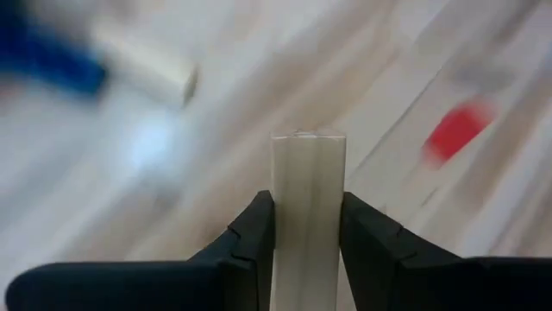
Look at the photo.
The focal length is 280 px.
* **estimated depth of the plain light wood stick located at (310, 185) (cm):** 9.4
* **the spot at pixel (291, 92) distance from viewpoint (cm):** 24.9
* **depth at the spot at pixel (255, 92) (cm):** 24.0
